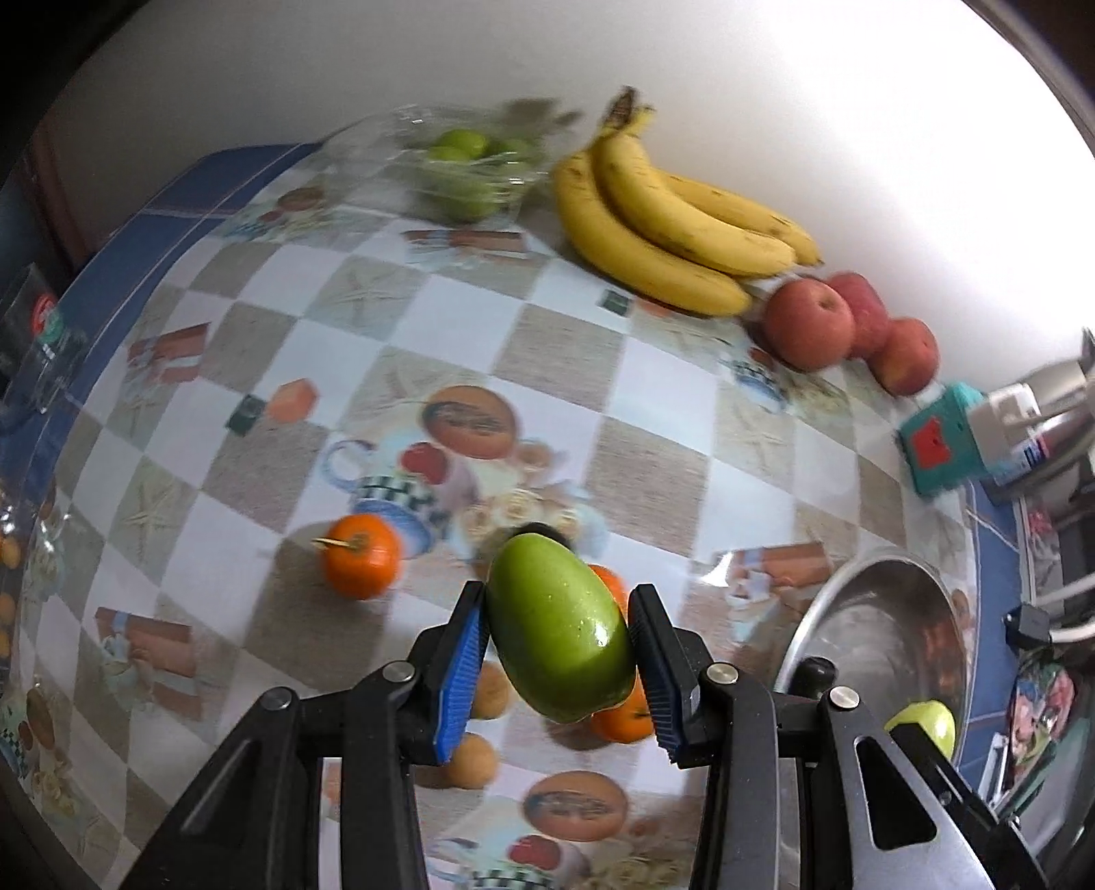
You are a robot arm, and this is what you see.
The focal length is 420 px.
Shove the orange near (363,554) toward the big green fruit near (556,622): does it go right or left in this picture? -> Right.
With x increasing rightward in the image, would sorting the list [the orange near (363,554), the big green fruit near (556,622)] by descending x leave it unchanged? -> No.
